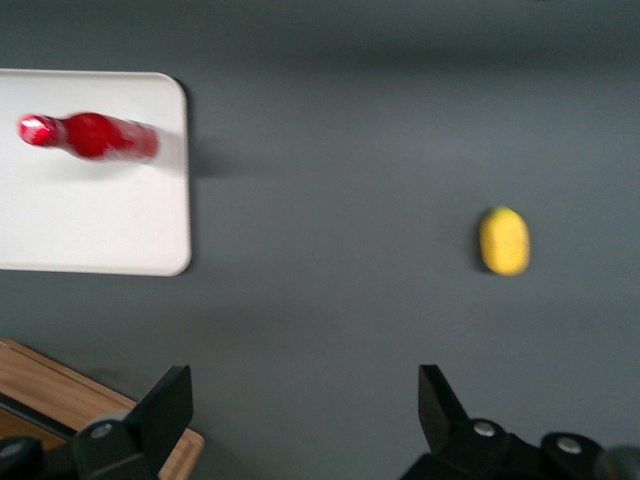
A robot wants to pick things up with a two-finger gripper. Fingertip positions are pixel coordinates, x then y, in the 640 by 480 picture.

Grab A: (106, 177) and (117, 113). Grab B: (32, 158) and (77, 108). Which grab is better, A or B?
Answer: B

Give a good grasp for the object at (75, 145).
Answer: [[56, 167], [62, 100]]

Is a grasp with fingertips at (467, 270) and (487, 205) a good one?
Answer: No

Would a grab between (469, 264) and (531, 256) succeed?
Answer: Yes

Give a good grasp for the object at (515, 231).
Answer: [[489, 271], [513, 207]]

